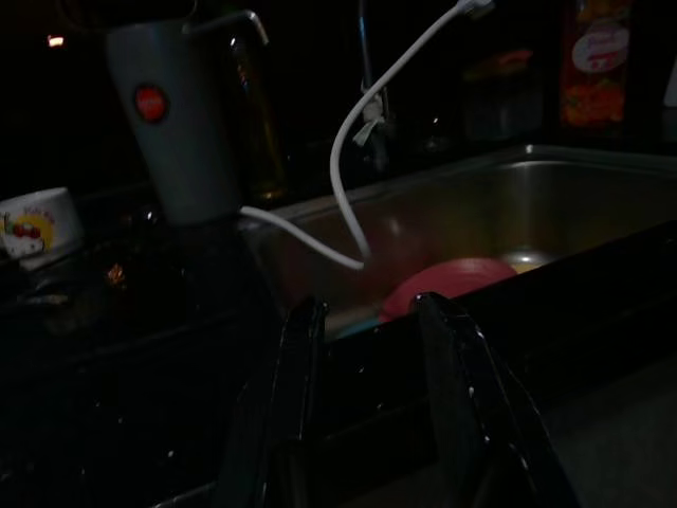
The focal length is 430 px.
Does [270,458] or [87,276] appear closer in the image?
[270,458]

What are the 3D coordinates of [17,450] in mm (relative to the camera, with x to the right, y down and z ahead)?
(-169, 104, 224)

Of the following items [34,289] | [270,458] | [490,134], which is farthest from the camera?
[490,134]

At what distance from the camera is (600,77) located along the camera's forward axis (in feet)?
2.228

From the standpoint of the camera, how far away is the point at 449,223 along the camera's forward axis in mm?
727

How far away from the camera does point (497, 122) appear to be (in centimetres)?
75.6

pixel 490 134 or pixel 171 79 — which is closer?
pixel 171 79

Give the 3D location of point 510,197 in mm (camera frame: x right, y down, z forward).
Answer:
(289, -93, 735)

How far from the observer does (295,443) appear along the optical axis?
65mm

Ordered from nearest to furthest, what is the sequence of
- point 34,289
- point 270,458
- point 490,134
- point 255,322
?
point 270,458
point 255,322
point 34,289
point 490,134

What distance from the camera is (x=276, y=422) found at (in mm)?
68

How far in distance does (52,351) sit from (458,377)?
345mm

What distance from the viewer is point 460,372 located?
3.06 inches

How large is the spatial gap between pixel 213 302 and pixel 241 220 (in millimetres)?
295

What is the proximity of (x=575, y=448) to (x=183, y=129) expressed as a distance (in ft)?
1.730

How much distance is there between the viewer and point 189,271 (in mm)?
433

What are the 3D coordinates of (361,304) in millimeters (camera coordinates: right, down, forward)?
(33, 86, 713)

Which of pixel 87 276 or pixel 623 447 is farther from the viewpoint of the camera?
pixel 87 276

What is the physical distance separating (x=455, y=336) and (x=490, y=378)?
1.1 cm

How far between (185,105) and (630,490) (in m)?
0.602

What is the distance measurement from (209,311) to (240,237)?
0.590 ft

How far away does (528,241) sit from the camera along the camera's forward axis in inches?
29.50

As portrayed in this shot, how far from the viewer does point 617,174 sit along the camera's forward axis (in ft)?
1.999
